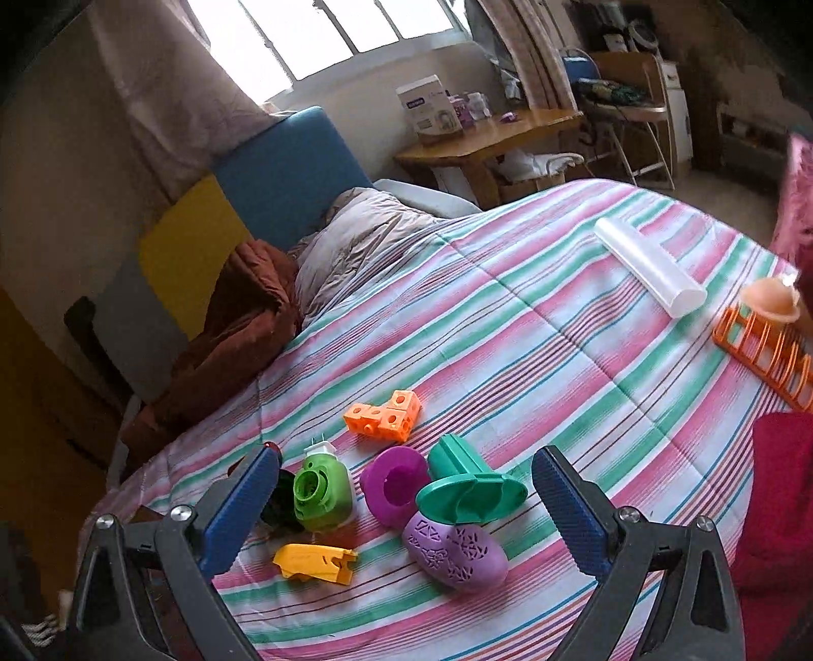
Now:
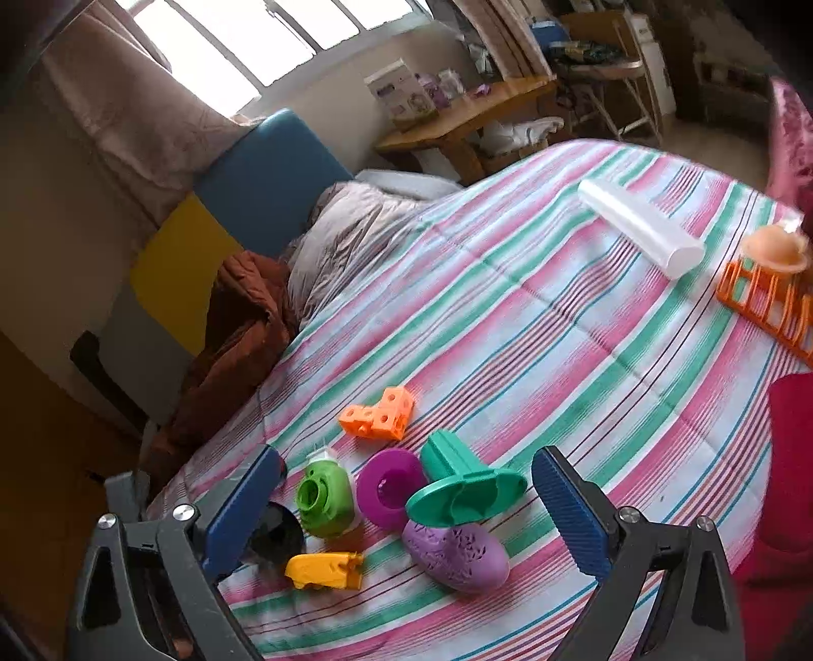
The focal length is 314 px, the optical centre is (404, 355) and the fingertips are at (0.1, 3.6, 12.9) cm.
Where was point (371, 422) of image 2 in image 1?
[378, 421]
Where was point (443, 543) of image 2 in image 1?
[445, 541]
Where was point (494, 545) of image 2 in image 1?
[494, 547]
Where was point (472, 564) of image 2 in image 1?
[473, 563]
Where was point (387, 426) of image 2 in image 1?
[394, 427]
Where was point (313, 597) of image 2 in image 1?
[299, 590]
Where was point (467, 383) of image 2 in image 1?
[475, 394]
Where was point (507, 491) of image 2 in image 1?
[509, 497]
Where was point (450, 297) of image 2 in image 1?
[464, 311]
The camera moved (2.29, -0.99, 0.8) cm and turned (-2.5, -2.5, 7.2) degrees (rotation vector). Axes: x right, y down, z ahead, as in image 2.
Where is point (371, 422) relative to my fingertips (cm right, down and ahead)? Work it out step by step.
In image 1: (378, 421)
Lens distortion: small
Corrected for the turn = (378, 421) rotated by (2.5, 2.5, -7.2) degrees = (399, 409)
Parallax in x = 399 - 371 = 28 px
Pixels from centre = 399 - 404 = -5 px
Depth = (focal length × move right - pixels from centre × move ahead) / parallax = (314 × 2.29 - (-5) × 0.8) / 28 = (719.06 - (-4)) / 28 = 723.06 / 28 = 25.8 cm
Right of the camera = (x - centre x) × depth / focal length = (371 - 404) × 25.8 / 314 = -2.7 cm
Down from the camera = (y - centre y) × depth / focal length = (422 - 355) × 25.8 / 314 = 5.5 cm
From the fingertips = (right, down, depth) - fingertips = (-2.7, 5.5, 25.8) - (0.1, 3.6, 12.9) = (-2.8, 1.9, 12.9) cm
Between the fingers? no
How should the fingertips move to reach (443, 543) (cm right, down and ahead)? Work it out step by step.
In image 1: (445, 541)
Lens distortion: too large to triangulate
Depth by eye ≈ 16.0 cm
Right of the camera ≈ 2.3 cm
Down from the camera ≈ 11.1 cm
From the fingertips = (right, down, depth) - fingertips = (2.3, 11.1, 16.0) - (0.1, 3.6, 12.9) = (2.2, 7.5, 3.1) cm
Between the fingers? no
